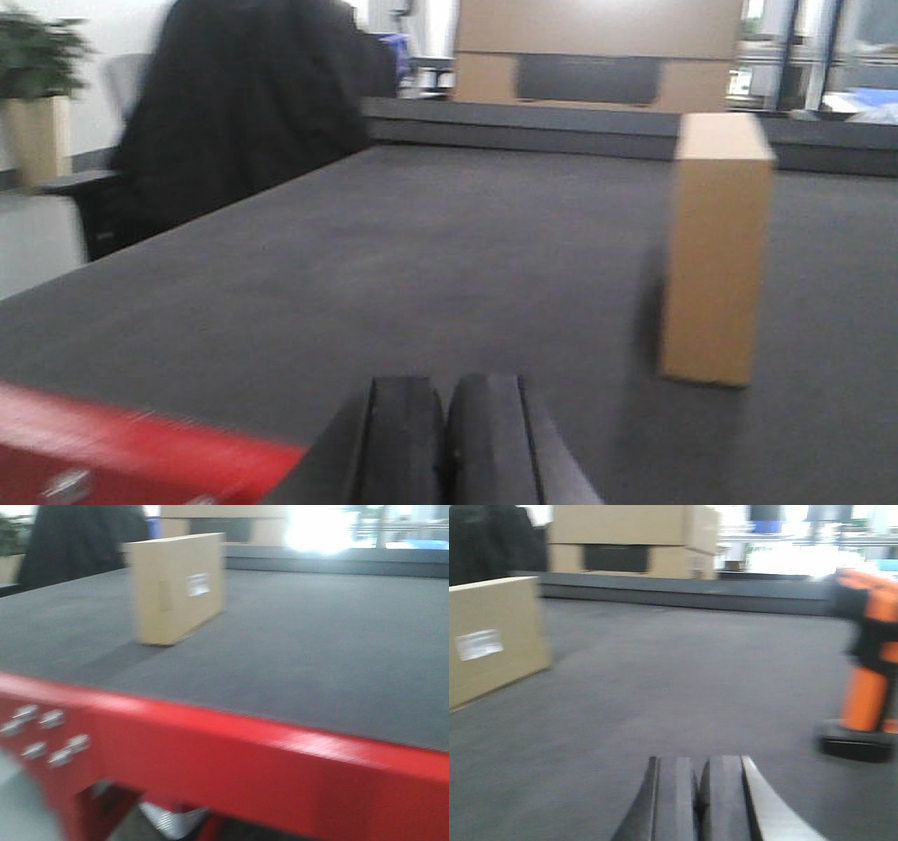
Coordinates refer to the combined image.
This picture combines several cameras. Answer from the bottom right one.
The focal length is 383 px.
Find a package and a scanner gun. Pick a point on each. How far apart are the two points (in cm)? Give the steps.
Package: at (493, 642), depth ~ 53.9 cm
Scanner gun: at (871, 660), depth ~ 36.4 cm
Offset across the image ~ 45.1 cm
Depth offset = 53.9 - 36.4 = 17.5 cm
Distance = sqrt(offset across the image**2 + depth offset**2) = sqrt(45.1**2 + 17.5**2) = 48.4 cm
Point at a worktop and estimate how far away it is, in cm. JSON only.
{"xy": [683, 682], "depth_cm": 59.8}
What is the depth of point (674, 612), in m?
1.04
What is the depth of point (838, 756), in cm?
40.1
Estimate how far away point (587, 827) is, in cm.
30.9
